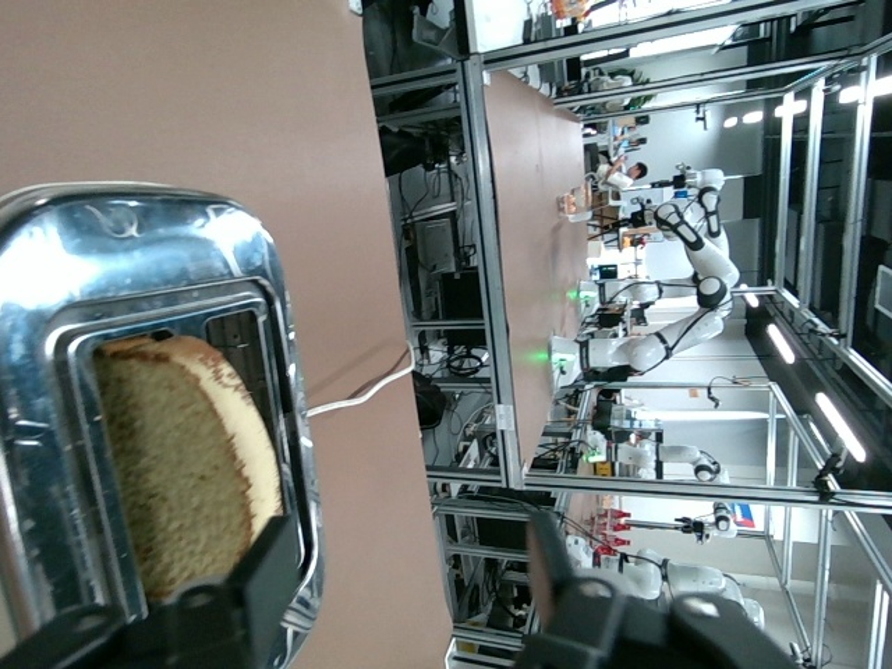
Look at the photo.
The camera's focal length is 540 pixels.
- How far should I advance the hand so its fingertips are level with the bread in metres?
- 0.035 m
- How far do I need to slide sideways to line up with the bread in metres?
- 0.087 m to the left
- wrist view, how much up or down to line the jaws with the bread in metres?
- 0.008 m up
